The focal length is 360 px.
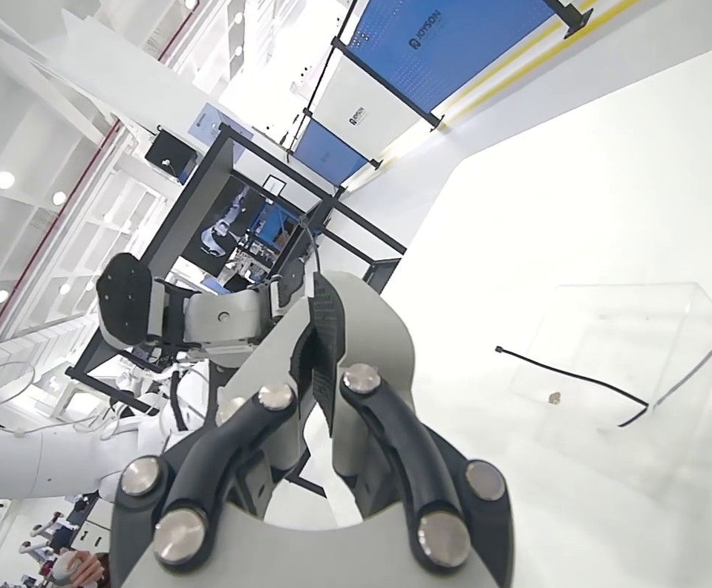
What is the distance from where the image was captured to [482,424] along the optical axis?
0.34 m

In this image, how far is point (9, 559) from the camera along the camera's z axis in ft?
9.11

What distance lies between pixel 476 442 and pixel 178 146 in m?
3.16

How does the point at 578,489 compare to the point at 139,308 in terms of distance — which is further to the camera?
the point at 578,489

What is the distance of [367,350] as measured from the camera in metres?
0.09

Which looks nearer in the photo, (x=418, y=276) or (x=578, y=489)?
(x=578, y=489)

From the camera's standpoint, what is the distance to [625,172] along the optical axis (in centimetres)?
35.1

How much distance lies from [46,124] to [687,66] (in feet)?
16.45

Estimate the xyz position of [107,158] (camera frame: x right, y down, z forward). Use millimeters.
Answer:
(-2972, -1571, 3878)

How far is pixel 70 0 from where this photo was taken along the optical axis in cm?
275.6

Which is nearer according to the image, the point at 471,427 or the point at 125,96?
the point at 471,427

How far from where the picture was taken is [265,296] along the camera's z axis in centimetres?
26.7

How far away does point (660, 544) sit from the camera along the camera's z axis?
0.639 feet

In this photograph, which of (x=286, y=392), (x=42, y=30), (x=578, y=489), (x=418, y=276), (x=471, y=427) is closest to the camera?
(x=286, y=392)

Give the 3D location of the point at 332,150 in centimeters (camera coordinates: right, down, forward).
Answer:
(-27.1, -146.7, 367.9)

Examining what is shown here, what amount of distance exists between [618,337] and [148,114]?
361.5 cm

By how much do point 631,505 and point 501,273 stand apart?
0.26m

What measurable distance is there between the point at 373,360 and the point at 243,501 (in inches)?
1.63

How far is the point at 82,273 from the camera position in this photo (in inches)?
172.38

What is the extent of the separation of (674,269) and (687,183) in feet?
0.27

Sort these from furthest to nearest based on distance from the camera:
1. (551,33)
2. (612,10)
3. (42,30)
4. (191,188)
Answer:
(42,30) → (551,33) → (612,10) → (191,188)

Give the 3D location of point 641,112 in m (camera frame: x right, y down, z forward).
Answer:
(0.298, -0.186, 0.368)

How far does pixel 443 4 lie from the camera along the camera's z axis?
1.91 metres
